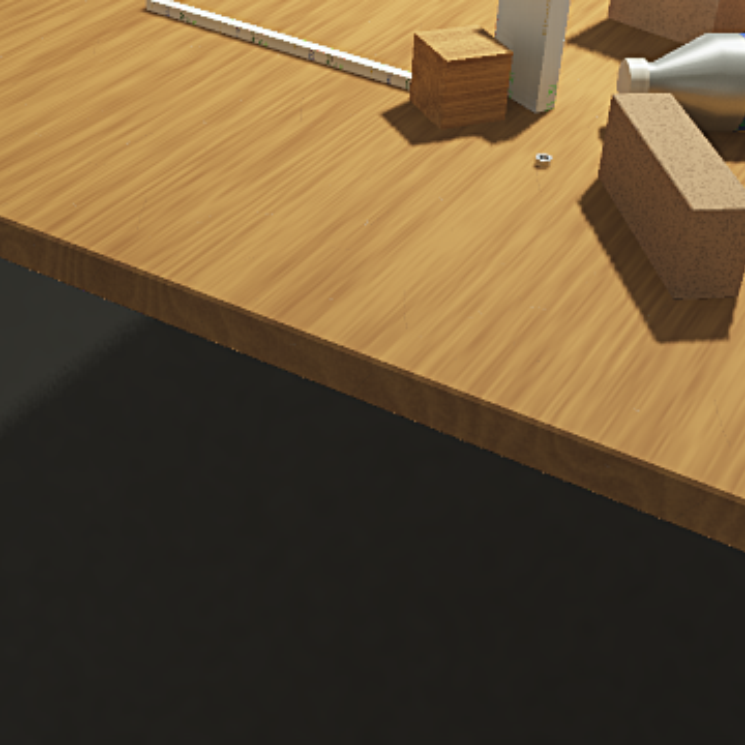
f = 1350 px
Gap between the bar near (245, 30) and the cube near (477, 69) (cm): 1.0
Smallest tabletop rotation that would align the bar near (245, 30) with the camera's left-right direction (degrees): 31
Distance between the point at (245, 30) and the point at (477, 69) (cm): 20.8
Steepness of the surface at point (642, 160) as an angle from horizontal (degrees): 89
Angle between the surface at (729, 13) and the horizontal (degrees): 90
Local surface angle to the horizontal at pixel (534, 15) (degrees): 90
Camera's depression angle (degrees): 36
